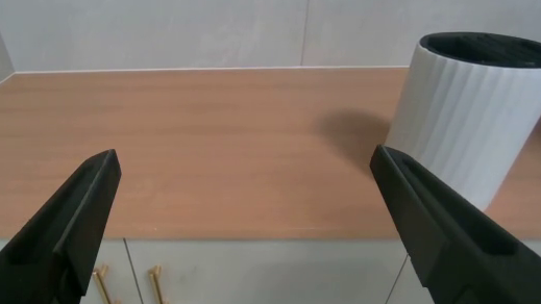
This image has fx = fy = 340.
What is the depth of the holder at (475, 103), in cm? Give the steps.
Real size ~ 13.7 cm
Endpoints: (409, 66), (528, 134)
Size in the image = sqrt((528 - 409)**2 + (134 - 66)**2) = 137 px
Distance = focal length * real size / size in the image = 340 * 13.7 / 137 = 34.0 cm
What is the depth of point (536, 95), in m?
0.311
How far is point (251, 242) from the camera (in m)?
0.415
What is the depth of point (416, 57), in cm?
37.1
